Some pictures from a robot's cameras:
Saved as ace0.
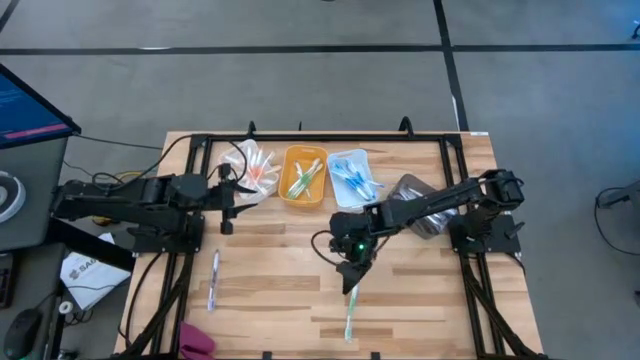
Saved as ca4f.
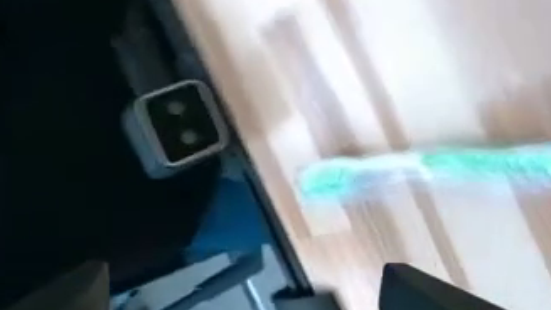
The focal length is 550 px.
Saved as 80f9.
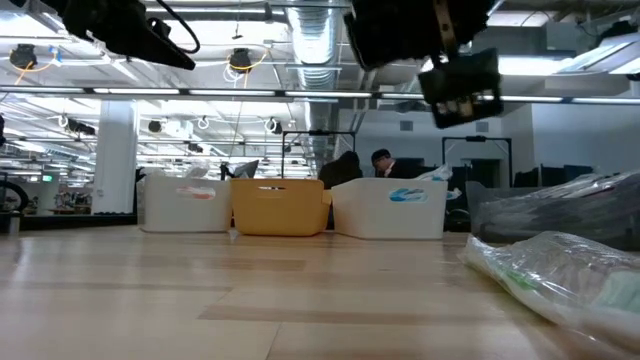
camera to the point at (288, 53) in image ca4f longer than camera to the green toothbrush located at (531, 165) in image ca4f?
yes
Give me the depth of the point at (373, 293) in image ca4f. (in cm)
29.2 cm
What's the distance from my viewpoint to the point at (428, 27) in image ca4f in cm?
22.0 cm
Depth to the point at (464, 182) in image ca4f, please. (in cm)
23.1 cm
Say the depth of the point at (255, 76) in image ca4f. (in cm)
30.1 cm
